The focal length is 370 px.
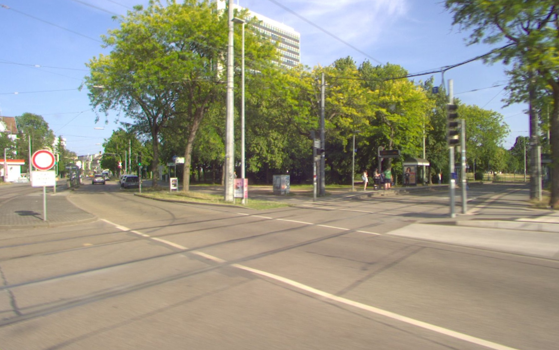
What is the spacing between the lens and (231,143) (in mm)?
20841

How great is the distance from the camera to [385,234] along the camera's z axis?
953 cm

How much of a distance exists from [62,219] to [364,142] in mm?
30052

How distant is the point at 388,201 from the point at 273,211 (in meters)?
9.21

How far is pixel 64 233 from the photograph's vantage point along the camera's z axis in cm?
969

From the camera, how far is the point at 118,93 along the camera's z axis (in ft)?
117

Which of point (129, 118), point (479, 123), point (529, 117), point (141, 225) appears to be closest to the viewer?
point (141, 225)

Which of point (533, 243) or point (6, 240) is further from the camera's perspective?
point (6, 240)

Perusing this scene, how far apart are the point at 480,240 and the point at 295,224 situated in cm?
499

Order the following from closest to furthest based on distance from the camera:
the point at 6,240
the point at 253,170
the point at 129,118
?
the point at 6,240
the point at 129,118
the point at 253,170

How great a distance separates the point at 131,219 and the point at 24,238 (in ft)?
13.3

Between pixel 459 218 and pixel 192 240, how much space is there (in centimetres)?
862

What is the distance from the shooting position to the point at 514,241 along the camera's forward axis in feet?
27.0

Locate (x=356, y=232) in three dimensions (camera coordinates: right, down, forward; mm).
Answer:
(2083, 1479, 9908)

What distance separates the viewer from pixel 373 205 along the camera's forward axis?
1894cm

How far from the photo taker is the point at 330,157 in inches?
1873

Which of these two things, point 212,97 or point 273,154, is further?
point 273,154

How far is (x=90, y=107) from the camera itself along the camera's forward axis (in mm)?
36398

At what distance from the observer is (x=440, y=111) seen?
44997 millimetres

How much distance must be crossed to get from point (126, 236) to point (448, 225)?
8887mm

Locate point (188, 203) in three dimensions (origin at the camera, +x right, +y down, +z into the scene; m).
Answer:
(-4.85, 1.46, 19.71)

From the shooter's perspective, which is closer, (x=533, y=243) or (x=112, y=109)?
(x=533, y=243)

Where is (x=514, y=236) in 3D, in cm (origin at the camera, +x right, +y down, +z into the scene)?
(568, 143, 883)
